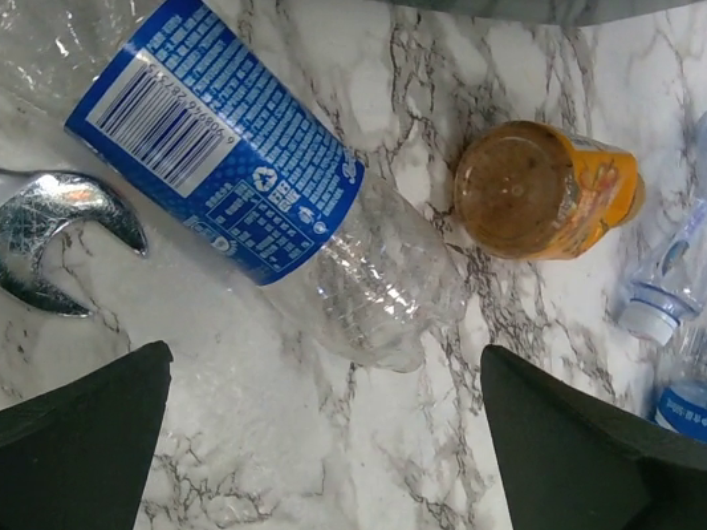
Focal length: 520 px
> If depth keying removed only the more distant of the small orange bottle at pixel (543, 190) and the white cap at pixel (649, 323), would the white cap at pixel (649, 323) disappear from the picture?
Yes.
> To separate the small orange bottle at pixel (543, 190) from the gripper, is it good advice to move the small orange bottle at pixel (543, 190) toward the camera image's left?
No.
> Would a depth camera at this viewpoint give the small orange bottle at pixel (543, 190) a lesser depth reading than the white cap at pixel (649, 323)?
Yes.
